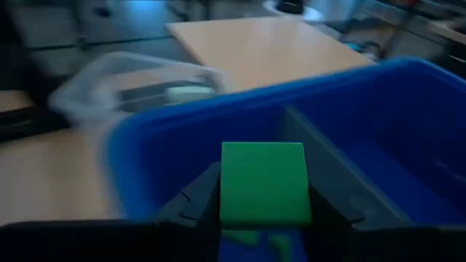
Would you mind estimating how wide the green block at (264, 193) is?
1.2 inches
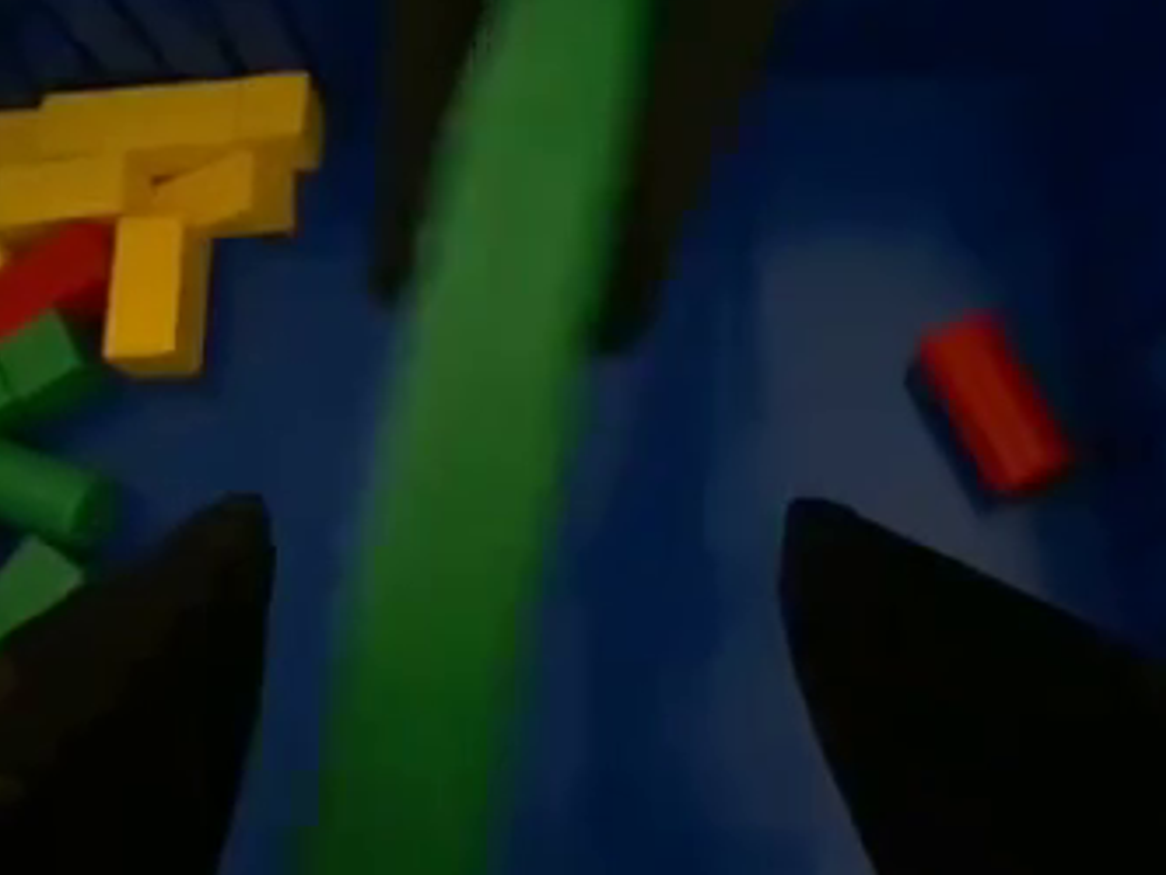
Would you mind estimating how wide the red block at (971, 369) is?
1.2 inches
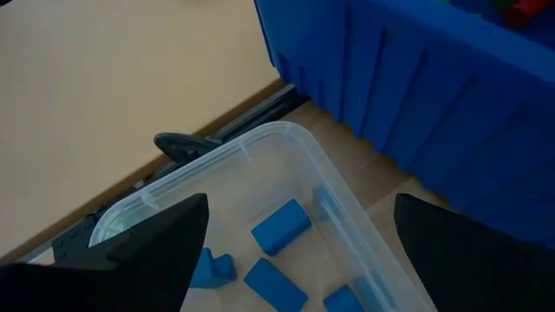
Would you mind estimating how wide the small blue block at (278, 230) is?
1.4 inches
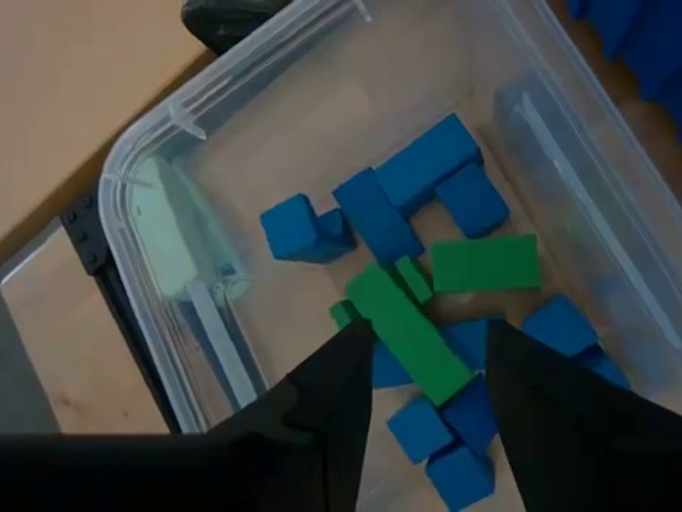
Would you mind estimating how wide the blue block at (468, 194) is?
1.2 inches
